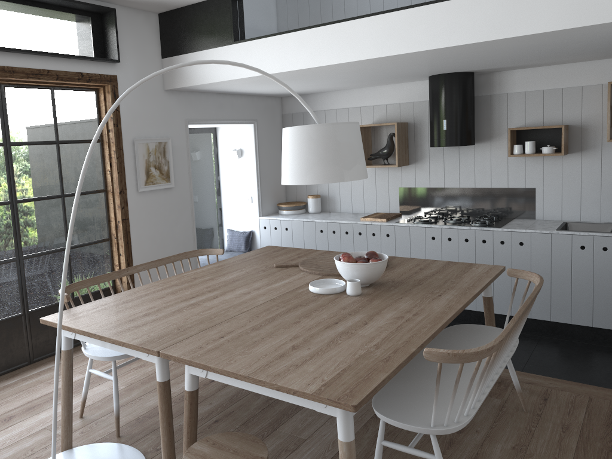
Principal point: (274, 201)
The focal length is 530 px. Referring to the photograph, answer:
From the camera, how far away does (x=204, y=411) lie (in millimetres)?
3225

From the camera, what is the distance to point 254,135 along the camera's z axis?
608 cm

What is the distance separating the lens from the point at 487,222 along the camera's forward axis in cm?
475

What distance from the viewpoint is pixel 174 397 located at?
3.43m

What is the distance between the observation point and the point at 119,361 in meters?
4.07

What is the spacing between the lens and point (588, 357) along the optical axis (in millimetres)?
3995

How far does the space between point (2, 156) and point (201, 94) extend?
6.81 feet

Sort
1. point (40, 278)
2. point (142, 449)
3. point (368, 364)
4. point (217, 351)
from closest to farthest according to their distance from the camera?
point (368, 364), point (217, 351), point (142, 449), point (40, 278)

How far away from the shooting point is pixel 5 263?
155 inches

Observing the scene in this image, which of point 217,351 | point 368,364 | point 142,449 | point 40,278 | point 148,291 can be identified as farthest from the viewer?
point 40,278

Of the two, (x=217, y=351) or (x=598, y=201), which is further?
(x=598, y=201)

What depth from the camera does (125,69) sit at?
459 cm

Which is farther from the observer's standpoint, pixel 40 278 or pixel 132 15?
pixel 132 15

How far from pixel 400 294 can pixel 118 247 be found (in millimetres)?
2734

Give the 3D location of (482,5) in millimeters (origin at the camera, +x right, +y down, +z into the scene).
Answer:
(1264, -1200, 3232)

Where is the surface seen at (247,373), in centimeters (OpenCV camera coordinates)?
(-10, 65, 198)

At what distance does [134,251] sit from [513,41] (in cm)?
341

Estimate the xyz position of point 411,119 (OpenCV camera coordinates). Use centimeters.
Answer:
(142, -85, 554)

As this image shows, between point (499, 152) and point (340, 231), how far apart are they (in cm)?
173

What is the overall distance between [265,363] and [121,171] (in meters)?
2.96

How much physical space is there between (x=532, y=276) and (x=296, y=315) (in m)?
1.36

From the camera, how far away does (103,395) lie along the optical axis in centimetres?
351
